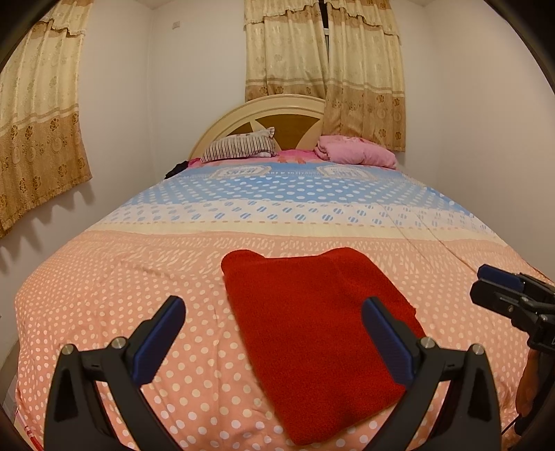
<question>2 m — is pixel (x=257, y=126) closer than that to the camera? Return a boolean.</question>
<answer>True</answer>
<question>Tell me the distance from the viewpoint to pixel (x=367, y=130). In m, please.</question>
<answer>It's roughly 1.59 m from the lens.</answer>
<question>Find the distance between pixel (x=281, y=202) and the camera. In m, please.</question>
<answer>It's about 0.67 m away.</answer>
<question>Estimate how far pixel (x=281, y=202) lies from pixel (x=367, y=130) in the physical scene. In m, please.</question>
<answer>Best guess: 1.50 m.</answer>
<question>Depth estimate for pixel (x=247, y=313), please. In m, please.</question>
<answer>Maybe 0.23 m.</answer>
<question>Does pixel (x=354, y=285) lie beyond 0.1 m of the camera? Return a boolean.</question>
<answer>True</answer>
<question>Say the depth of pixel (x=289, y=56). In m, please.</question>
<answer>Depth: 1.39 m.</answer>
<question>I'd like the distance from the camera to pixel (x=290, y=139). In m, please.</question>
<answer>The depth is 1.75 m.</answer>
